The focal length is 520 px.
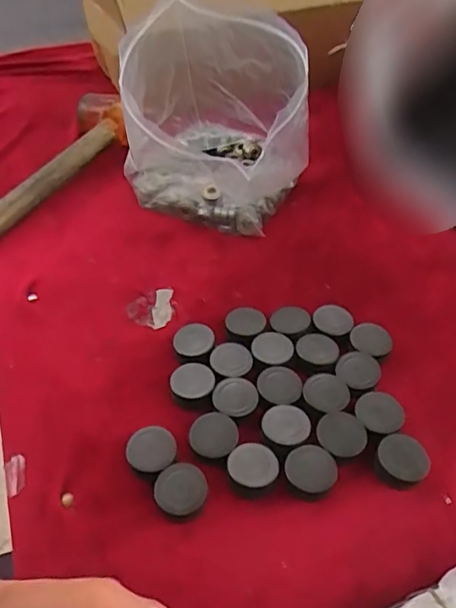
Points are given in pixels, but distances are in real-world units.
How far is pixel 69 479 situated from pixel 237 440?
11.3 cm

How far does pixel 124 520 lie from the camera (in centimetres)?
32.2

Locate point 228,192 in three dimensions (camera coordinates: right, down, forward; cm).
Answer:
(0.0, -11.0, 51.4)

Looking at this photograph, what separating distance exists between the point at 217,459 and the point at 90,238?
0.930 ft

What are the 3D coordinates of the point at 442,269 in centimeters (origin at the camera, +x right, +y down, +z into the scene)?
(20.0, -3.2, 48.7)

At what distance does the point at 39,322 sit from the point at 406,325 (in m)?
0.315

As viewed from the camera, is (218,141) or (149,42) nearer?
(149,42)

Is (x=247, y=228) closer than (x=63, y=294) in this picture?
No

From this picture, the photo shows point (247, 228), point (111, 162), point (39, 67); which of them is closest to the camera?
point (247, 228)

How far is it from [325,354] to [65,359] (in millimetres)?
207

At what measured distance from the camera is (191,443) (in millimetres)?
351

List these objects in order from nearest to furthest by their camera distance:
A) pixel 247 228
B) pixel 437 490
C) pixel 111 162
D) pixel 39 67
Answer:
pixel 437 490 < pixel 247 228 < pixel 111 162 < pixel 39 67

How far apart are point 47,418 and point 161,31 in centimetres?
34.9

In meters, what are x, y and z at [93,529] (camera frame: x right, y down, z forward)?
(-0.083, 0.139, 0.321)

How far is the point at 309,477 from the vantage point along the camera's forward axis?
1.098 ft

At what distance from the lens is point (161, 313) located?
1.481 feet

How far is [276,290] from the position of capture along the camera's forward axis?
48.2 cm

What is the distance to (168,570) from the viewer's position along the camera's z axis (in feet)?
1.000

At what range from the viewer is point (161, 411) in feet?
1.204

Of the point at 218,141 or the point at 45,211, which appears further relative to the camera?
the point at 218,141

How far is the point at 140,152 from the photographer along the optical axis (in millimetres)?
501

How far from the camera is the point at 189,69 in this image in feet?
1.760

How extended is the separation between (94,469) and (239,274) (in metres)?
0.216
